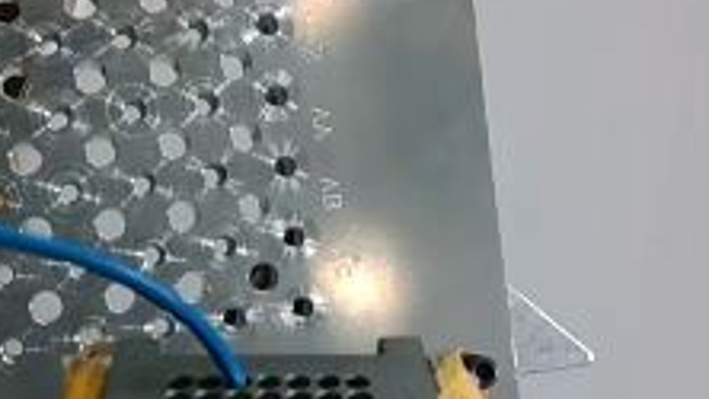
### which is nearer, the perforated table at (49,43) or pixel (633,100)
the perforated table at (49,43)

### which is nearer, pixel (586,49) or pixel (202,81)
pixel (202,81)

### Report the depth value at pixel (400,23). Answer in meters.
approx. 0.282 meters

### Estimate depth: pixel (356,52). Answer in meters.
approx. 0.278 meters

